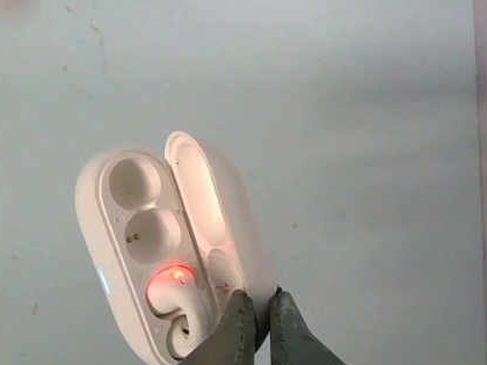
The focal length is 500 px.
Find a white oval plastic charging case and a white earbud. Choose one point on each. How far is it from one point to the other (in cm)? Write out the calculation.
White oval plastic charging case: pixel (165, 212), depth ≈ 13.9 cm
White earbud: pixel (174, 298), depth ≈ 13.6 cm
Offset across the image ≈ 2.4 cm
Depth offset = 13.9 - 13.6 = 0.3 cm
Total distance = sqrt(offset across the image^2 + depth offset^2) = sqrt(2.4^2 + 0.3^2) = 2.4 cm
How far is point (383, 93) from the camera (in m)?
0.470
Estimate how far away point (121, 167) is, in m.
0.133
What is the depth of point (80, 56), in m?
0.334
